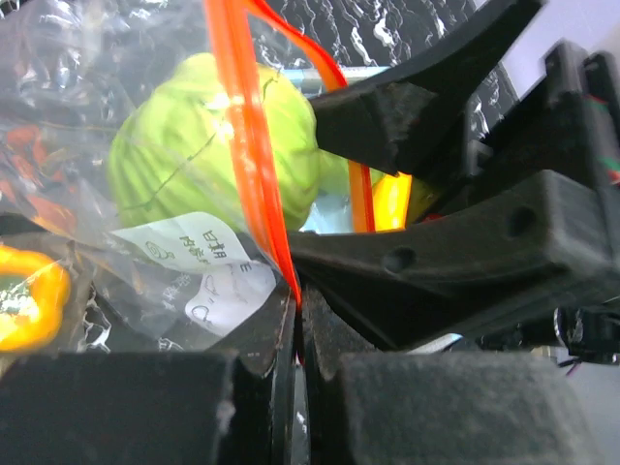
| more distant: point (404,400) or point (541,210) | point (541,210) |
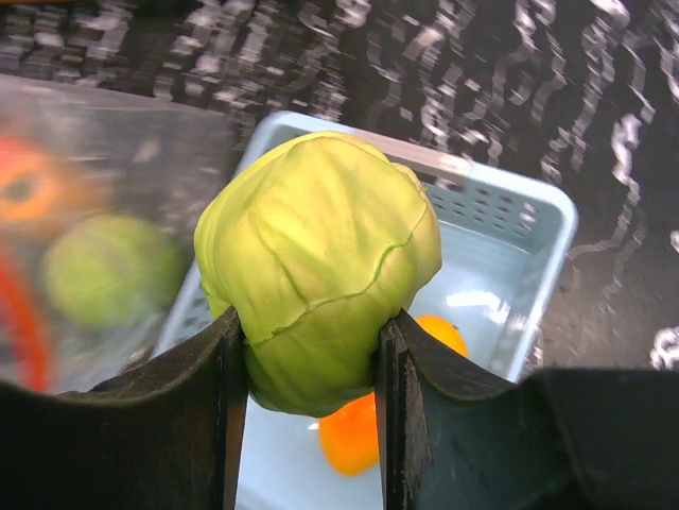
| more distant: point (612,22) or point (184,488) | point (612,22) |
